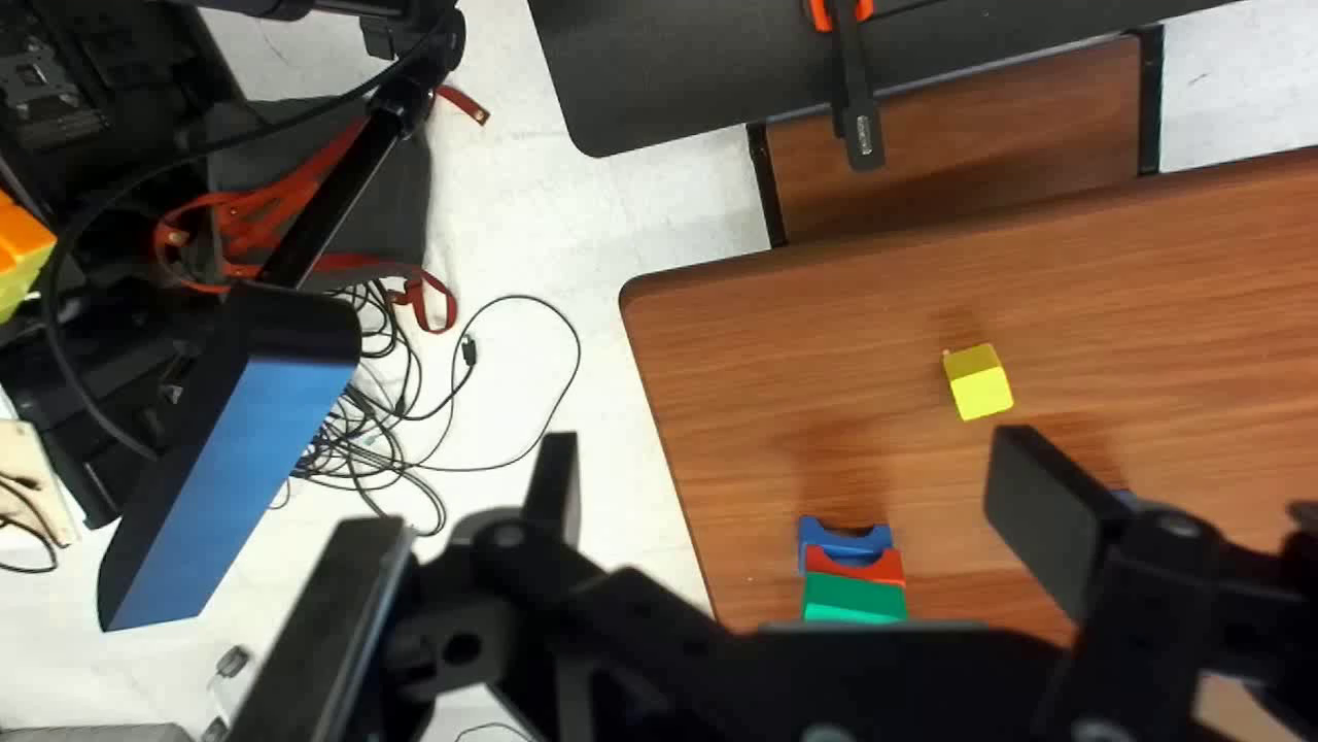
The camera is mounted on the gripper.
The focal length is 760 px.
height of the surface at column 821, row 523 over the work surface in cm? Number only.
0.0
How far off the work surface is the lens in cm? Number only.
44.4
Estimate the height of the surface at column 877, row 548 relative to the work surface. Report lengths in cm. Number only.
2.5
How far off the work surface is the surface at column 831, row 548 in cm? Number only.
3.0
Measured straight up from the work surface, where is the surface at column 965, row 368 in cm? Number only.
2.0
